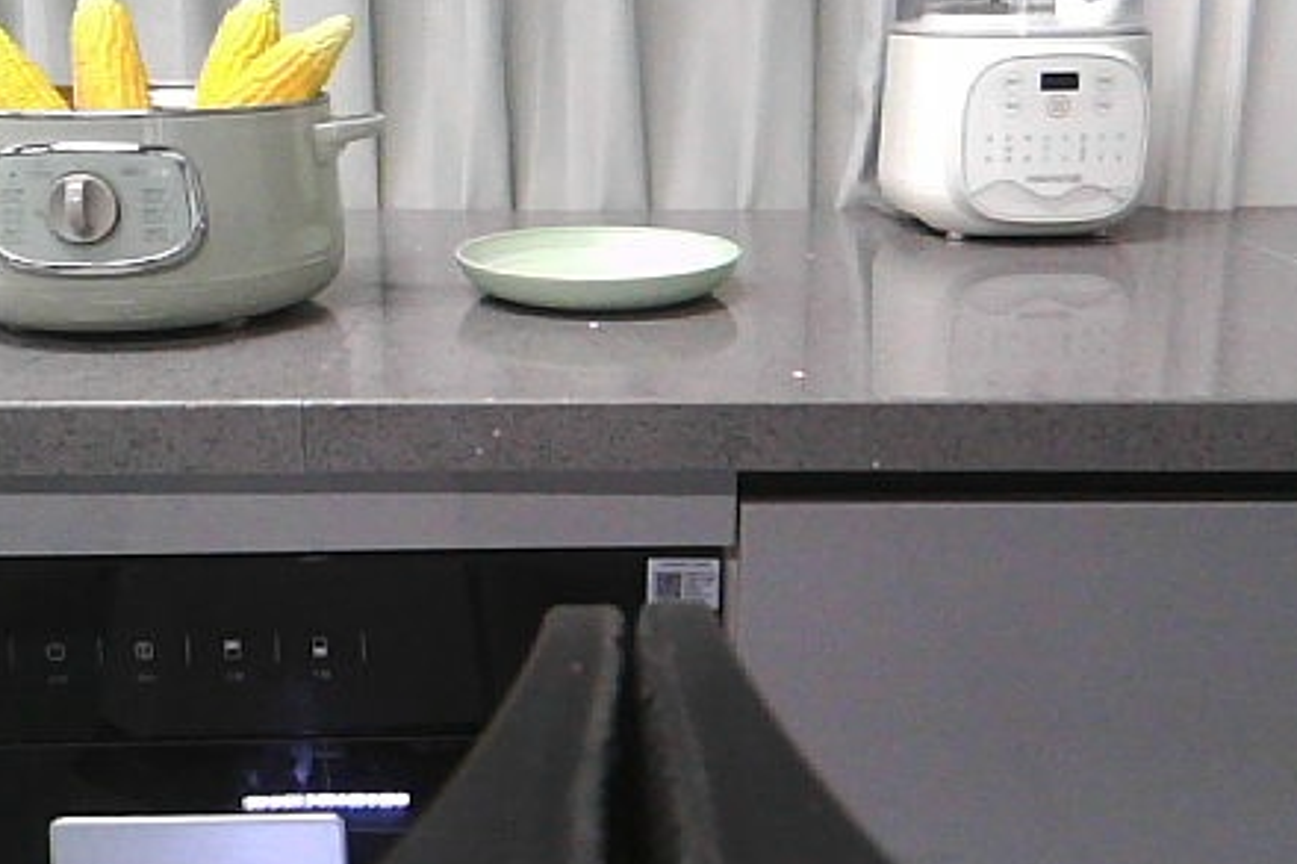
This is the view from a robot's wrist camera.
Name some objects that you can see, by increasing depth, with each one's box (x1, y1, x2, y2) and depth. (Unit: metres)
- yellow corn cob: [212, 15, 354, 106], 0.919 m
- white plate: [457, 227, 740, 313], 1.048 m

